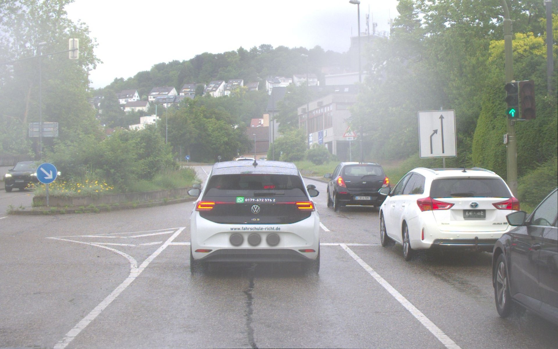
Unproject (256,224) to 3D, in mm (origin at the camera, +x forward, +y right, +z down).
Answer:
(12644, -259, 680)

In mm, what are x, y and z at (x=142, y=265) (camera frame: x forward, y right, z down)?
(14701, -1988, 1385)

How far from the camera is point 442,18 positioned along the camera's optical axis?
167 feet

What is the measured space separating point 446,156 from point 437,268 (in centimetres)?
1949

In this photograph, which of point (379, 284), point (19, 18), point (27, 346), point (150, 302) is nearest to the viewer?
point (27, 346)

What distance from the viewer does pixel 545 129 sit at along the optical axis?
24.8 m

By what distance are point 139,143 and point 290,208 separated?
18566mm

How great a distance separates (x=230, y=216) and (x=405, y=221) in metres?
4.45

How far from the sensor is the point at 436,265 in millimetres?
14483

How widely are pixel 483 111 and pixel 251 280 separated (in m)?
23.6

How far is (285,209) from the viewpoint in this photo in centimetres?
1270

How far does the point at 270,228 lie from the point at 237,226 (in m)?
0.44

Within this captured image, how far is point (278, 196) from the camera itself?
41.9 feet

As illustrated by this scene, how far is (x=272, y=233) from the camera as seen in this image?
41.4 feet

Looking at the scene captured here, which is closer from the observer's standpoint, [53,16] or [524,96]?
[524,96]

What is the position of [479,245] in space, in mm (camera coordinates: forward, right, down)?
(14313, 2906, 1070)

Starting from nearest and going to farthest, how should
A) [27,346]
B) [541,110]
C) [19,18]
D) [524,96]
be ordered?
[27,346]
[541,110]
[524,96]
[19,18]

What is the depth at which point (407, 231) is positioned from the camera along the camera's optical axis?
16189 mm

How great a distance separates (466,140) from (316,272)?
70.6 feet

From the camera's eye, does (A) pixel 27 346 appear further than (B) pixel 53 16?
No

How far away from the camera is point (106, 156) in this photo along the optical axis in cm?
3068

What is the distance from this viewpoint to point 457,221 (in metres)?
14.4

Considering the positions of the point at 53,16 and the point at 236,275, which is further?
the point at 53,16
